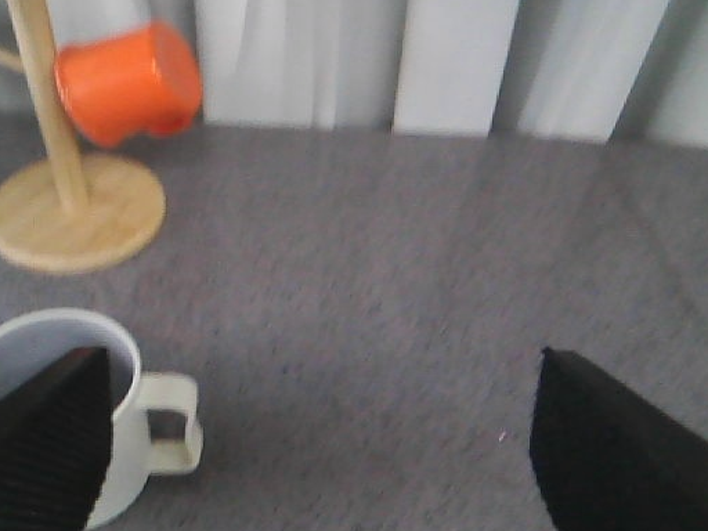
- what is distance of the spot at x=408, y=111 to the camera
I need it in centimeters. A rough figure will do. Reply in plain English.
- Approximately 63 centimetres.
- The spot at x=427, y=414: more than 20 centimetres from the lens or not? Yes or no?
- Yes
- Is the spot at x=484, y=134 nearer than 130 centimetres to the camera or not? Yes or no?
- Yes
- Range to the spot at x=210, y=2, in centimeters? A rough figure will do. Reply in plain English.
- Approximately 55 centimetres.
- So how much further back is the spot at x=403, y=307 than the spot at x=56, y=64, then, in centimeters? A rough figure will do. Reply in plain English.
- Estimated 7 centimetres.
